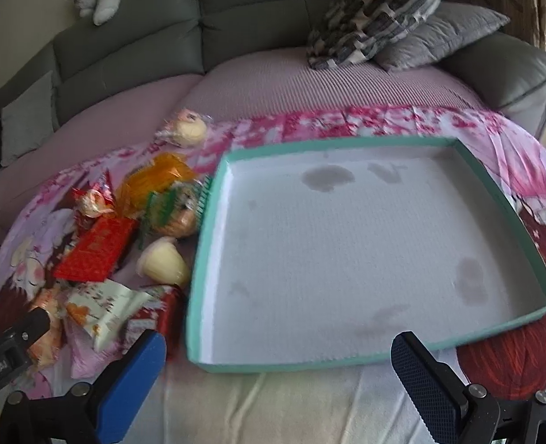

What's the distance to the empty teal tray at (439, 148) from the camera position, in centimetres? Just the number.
28.8
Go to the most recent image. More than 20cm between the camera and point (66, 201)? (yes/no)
Yes.
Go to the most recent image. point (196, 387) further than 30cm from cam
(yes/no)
No.
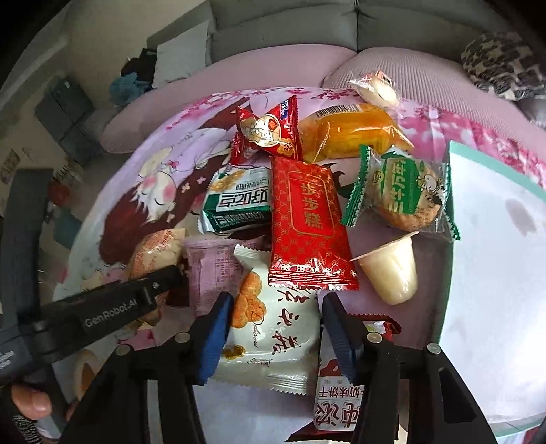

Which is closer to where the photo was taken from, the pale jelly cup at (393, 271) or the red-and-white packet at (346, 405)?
red-and-white packet
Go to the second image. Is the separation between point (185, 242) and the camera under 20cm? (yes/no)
Yes.
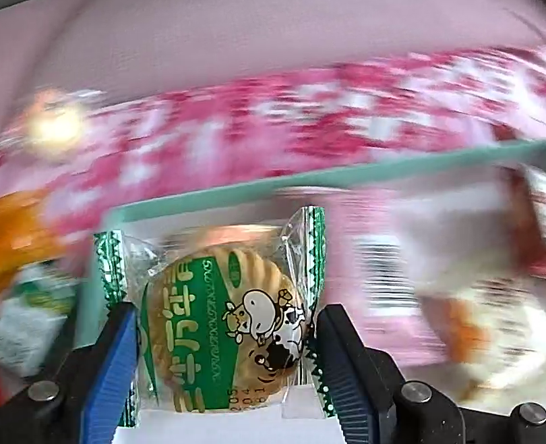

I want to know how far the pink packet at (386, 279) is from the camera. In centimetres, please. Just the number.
17.9
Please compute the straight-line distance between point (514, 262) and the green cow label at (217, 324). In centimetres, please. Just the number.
16.8
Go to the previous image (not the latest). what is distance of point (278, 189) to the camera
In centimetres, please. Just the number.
15.6
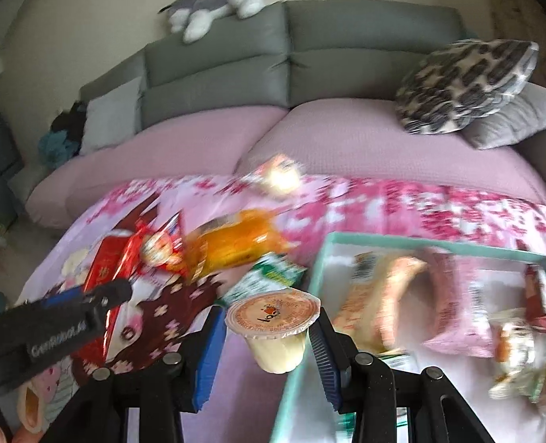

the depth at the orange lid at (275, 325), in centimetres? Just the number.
10.1
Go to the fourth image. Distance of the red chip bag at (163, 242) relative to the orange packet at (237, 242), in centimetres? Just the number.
8.4
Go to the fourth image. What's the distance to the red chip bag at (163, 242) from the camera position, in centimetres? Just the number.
24.7
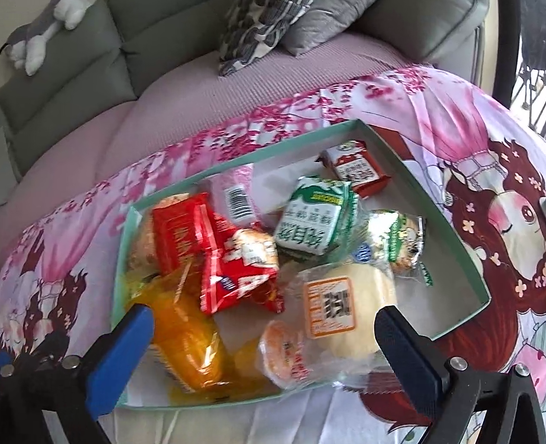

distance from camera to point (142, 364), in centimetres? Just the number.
19.6
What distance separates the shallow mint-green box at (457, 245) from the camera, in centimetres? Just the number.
16.4
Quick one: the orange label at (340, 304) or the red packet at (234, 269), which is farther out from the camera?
red packet
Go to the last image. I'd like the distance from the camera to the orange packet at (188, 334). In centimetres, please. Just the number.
15.1
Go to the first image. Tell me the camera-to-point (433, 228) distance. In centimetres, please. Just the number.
22.6
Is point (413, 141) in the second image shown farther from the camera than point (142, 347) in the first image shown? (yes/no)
Yes.
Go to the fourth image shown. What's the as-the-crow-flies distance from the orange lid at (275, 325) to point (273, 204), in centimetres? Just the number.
24.4
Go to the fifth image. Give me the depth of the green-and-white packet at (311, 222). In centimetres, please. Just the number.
18.5
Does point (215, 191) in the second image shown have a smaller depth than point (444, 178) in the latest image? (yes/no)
Yes.
